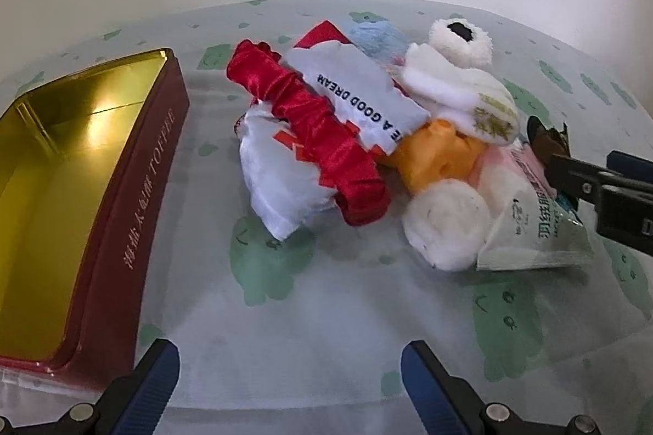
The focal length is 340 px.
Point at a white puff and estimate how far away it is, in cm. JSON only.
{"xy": [449, 221], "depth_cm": 13.7}
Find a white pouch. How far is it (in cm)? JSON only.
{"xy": [279, 183], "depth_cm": 14.2}
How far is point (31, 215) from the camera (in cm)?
20.9
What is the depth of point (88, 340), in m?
0.11
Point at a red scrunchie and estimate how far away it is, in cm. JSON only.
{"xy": [322, 128], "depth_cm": 13.6}
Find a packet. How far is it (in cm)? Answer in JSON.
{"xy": [536, 227], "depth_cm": 13.9}
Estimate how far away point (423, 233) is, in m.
0.15
